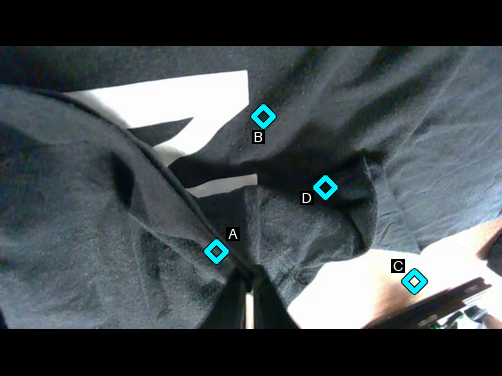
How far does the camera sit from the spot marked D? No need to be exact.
6 inches from the camera.

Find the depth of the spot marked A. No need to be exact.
Roughly 4 inches.

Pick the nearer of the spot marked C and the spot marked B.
It looks like the spot marked B is nearer.

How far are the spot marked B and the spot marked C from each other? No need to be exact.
My estimate is 13 inches.

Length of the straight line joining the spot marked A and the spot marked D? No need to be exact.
That's roughly 3 inches.

